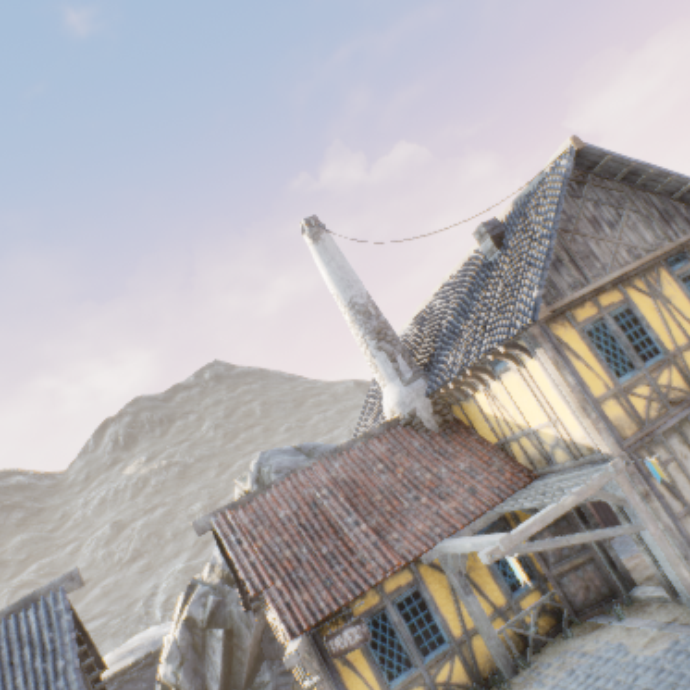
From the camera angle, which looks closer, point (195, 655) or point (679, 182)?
point (679, 182)

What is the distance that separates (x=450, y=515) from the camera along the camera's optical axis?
527 inches

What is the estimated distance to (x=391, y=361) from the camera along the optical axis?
643 inches

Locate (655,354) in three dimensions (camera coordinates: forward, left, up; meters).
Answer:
(12.59, -6.42, -0.17)

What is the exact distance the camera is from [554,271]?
1237 cm

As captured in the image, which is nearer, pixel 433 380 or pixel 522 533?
pixel 522 533

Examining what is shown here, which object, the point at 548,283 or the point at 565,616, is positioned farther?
the point at 565,616

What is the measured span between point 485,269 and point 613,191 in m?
3.33

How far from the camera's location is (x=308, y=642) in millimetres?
11746

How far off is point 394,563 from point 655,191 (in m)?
10.2

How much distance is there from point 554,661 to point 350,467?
5.89m

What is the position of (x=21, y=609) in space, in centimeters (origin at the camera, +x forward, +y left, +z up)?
(1184, 656, -533)

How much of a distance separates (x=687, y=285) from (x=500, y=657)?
29.4 feet

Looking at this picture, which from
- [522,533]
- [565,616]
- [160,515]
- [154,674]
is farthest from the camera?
[160,515]

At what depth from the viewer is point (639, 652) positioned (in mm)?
10805

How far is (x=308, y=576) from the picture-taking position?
41.2 feet

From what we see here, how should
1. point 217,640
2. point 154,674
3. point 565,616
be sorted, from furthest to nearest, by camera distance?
point 154,674 > point 217,640 > point 565,616

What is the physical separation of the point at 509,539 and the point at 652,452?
3648mm

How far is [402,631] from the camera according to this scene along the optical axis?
40.7 ft

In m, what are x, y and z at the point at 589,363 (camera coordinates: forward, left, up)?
(12.11, -4.87, -0.35)

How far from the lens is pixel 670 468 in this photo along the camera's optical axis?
11.8m

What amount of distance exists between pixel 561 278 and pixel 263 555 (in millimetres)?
8677

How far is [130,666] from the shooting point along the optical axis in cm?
2252
